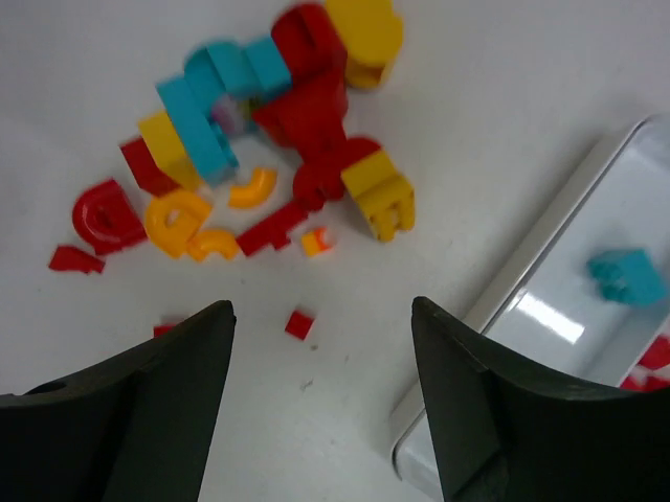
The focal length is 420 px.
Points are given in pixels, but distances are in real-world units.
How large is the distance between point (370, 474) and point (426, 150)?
0.234m

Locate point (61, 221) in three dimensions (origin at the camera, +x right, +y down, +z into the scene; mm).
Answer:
(-212, -25, 314)

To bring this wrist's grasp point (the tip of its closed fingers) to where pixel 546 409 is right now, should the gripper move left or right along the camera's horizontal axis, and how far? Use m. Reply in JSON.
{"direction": "right", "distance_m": 0.032}

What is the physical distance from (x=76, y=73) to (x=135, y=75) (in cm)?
4.8

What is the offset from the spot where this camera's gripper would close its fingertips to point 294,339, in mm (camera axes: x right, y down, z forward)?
(-25, 42, 149)

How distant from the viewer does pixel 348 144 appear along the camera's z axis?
25.8cm

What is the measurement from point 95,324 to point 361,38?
278 millimetres

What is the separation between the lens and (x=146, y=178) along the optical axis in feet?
0.839

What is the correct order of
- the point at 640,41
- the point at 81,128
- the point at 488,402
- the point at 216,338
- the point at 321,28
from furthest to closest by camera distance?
the point at 81,128, the point at 640,41, the point at 321,28, the point at 216,338, the point at 488,402

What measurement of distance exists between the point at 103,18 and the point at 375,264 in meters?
0.279

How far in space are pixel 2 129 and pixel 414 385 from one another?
0.368m

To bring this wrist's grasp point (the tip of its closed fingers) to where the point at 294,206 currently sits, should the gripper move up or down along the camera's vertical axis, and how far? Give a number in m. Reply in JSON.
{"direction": "up", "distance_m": 0.052}

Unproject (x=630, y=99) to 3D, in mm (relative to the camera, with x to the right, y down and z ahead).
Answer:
(200, -105, 279)

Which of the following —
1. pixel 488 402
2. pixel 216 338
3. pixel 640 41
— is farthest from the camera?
pixel 640 41

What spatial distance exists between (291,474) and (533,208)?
0.255 m

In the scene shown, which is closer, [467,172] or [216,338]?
[216,338]

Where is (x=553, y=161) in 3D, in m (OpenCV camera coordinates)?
(0.149, -0.064, 0.283)

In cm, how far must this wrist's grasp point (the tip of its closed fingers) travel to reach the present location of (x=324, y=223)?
15.3

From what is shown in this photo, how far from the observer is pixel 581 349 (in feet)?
0.900

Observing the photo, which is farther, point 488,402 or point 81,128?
point 81,128

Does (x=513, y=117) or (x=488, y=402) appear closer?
(x=488, y=402)

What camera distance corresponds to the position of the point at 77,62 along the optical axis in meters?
0.314

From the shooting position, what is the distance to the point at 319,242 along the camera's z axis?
0.925ft

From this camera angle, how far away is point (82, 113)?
0.313 m

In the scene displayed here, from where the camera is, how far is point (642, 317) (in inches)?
10.09

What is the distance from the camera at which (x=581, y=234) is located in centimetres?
27.5

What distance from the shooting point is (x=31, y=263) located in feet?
1.036
